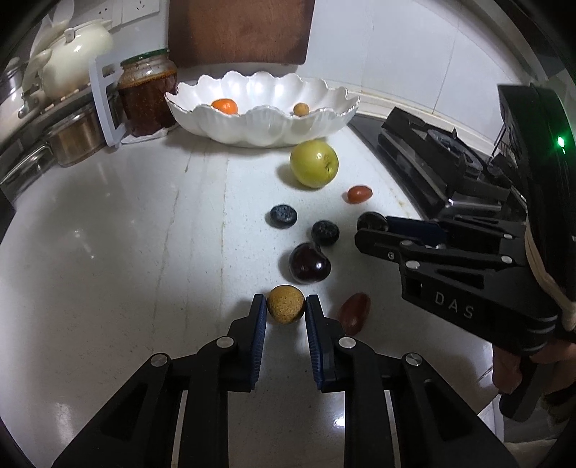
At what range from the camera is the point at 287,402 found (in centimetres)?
10.4

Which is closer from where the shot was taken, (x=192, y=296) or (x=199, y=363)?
(x=199, y=363)

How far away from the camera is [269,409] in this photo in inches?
3.96

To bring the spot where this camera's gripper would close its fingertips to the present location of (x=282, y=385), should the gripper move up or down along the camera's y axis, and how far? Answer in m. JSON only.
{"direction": "down", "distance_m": 0.047}

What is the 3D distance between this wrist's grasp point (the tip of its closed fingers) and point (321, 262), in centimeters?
3.5

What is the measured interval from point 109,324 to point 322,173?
218 mm

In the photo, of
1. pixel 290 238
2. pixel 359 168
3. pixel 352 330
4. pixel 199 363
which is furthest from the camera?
pixel 359 168

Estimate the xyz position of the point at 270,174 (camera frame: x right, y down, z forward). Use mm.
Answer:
(-16, -76, 230)

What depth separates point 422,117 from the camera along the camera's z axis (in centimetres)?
45.2

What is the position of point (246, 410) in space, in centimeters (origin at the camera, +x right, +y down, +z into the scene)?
(-2.2, 9.4, 9.9)

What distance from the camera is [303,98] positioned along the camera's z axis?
35.4 centimetres

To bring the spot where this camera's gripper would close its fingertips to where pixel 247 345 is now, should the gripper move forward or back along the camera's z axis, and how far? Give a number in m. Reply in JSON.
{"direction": "back", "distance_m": 0.054}

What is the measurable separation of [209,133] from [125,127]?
0.697ft

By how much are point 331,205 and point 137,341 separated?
0.199 m

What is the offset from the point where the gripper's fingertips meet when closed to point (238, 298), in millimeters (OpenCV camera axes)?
(-31, 1, 12)

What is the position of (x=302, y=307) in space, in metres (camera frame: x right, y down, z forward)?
(0.010, 0.034, 0.118)

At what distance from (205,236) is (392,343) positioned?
16.3 centimetres

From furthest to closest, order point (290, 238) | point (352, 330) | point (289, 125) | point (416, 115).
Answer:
point (416, 115)
point (289, 125)
point (290, 238)
point (352, 330)

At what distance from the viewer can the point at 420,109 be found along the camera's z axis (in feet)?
1.469

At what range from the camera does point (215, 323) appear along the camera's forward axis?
13.0 centimetres

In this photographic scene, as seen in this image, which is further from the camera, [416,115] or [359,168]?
[416,115]

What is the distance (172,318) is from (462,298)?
0.159 m

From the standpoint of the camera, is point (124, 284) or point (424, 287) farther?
point (124, 284)

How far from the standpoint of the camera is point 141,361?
0.105m

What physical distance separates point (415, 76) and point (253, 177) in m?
0.530

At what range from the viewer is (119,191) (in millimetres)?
199

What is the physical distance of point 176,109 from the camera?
0.194m
